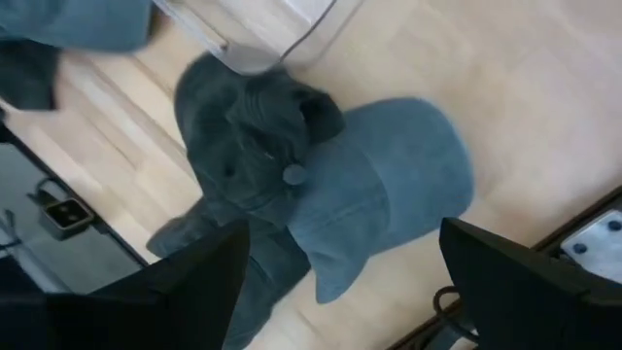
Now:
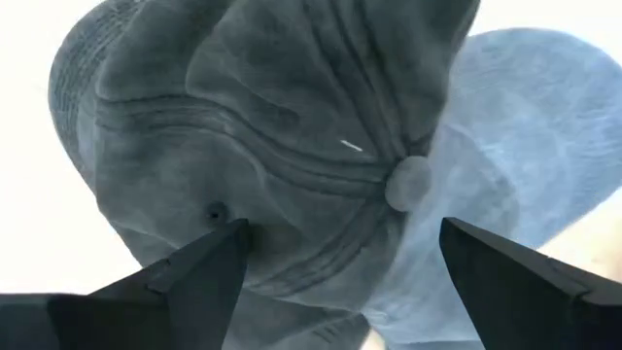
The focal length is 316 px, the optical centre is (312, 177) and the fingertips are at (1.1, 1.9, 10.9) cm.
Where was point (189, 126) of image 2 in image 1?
[225, 134]
